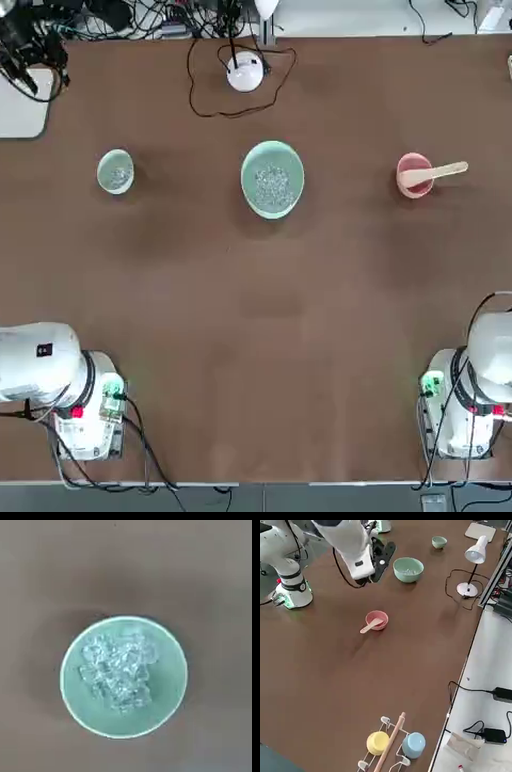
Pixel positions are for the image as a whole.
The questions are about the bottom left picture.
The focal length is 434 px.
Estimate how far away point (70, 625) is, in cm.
44.1
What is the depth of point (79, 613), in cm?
43.8
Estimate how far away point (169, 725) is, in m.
0.48
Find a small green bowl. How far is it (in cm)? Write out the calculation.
Location: (125, 678)
Edge pixels: (59, 677), (187, 677)
Apparent span = 187 - 59 = 128 px
Actual span ≈ 12.3 cm
Distance from the camera = focal length * actual span / apparent span = 434 * 12.3 / 128 = 41.7 cm
